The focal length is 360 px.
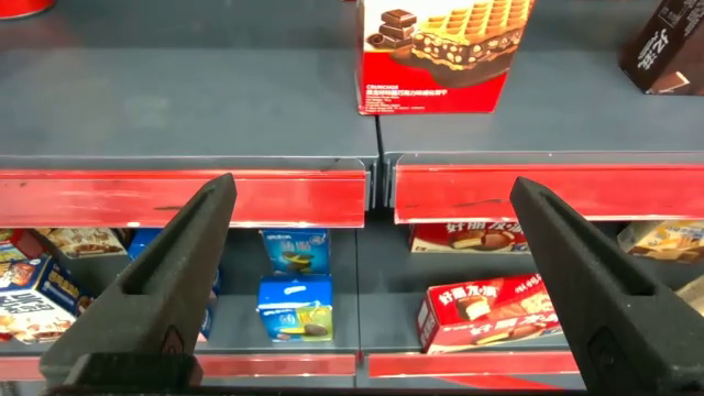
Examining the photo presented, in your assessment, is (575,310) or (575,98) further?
(575,98)

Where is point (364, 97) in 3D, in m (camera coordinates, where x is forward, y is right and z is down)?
(0.250, 0.010, -0.070)

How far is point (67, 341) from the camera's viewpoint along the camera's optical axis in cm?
6.4

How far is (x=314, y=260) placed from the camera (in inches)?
22.23

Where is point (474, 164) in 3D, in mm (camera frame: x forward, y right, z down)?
(237, 82, -22)

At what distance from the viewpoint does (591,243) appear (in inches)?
3.56

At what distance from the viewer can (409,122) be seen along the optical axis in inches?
10.03

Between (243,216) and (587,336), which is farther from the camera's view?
(243,216)

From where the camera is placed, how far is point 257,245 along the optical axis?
0.634 m

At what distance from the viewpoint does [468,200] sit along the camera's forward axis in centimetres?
24.0

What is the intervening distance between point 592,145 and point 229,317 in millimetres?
527

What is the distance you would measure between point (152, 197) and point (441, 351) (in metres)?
0.453

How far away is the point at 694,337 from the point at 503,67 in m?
0.205

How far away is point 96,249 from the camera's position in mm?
637

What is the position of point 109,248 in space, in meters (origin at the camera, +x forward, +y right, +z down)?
(0.638, -0.430, 0.090)

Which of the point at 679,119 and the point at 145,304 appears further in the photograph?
the point at 679,119

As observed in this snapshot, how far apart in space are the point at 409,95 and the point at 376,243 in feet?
1.401

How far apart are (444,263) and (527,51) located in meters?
0.394

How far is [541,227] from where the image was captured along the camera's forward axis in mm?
105

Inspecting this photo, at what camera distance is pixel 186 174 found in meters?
0.235

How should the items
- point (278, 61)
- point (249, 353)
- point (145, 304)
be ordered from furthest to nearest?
point (249, 353)
point (278, 61)
point (145, 304)

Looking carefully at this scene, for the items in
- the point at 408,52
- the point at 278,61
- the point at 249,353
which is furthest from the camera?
the point at 249,353

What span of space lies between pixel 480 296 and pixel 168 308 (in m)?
0.469
